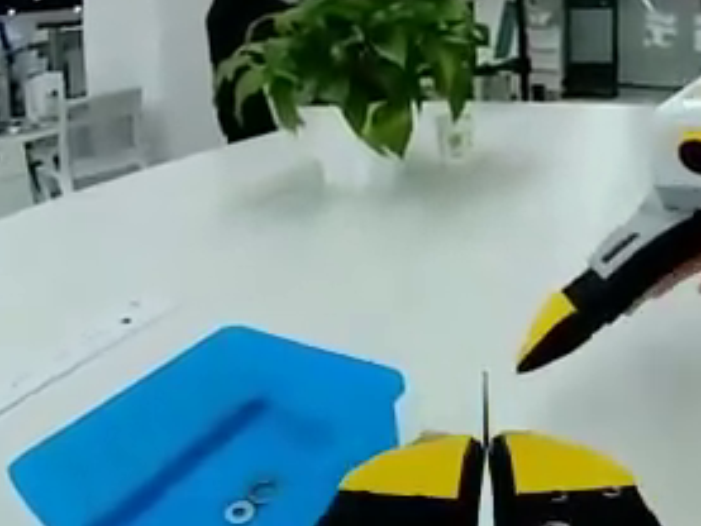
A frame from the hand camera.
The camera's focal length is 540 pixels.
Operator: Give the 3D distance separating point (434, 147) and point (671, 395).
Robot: Measured point to point, point (434, 147) and point (671, 395) are 85.4 cm apart.
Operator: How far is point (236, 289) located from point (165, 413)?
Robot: The distance of point (236, 289) from point (165, 413) is about 22.9 cm.
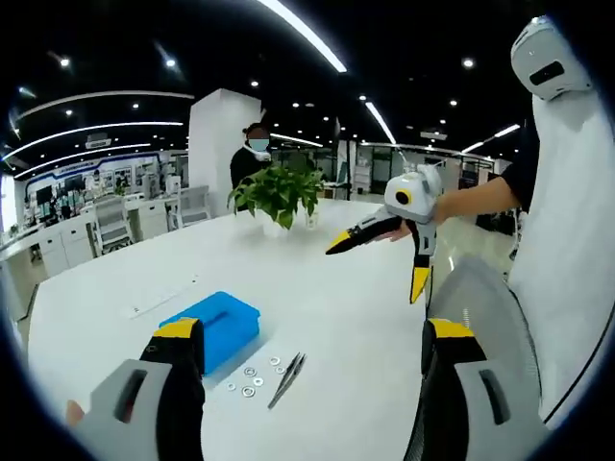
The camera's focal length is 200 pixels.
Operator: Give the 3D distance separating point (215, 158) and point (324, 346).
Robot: Measured point to point, point (215, 158) and point (324, 346) are 319.5 cm apart.
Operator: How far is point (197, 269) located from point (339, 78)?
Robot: The distance of point (197, 269) from point (339, 78) is about 369.0 cm.
